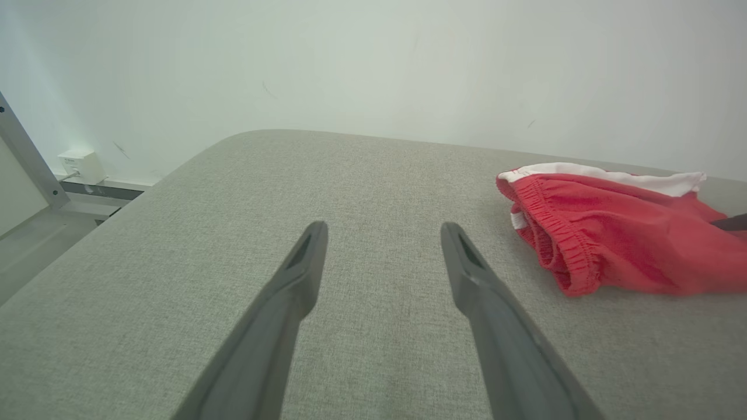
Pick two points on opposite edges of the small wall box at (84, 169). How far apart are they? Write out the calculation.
Physical size: about 10.6 cm
Edge pixels: (74, 149), (91, 184)
Size in the image = sqrt((91 - 74)^2 + (184 - 149)^2) = 39 px
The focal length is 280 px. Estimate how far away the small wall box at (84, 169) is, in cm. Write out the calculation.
Distance = focal length * physical size / size in the image = 280 * 10.6 / 39 = 76.1 cm
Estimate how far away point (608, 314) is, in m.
0.204
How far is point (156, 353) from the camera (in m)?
0.176
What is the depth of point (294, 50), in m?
0.575
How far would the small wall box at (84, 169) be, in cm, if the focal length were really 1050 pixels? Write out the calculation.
Distance = focal length * physical size / size in the image = 1050 * 10.6 / 39 = 285.4 cm
